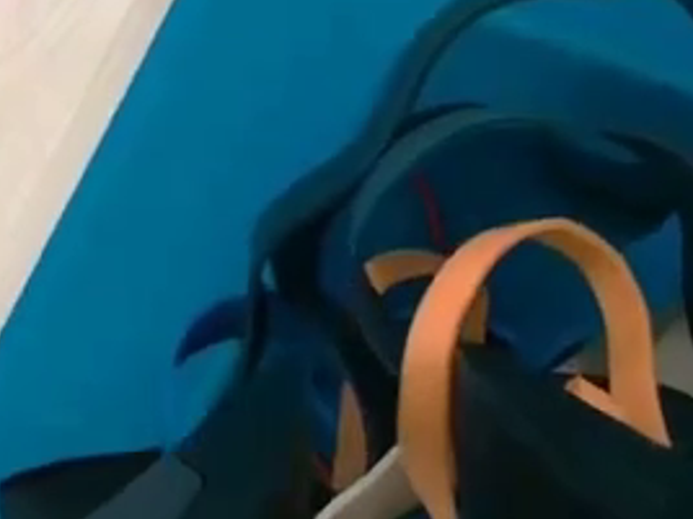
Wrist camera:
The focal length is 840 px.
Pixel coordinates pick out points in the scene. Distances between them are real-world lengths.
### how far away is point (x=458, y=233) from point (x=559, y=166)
~2.1 cm.

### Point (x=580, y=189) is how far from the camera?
~13.1 cm.

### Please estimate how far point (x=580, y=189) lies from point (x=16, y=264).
~13.5 cm.

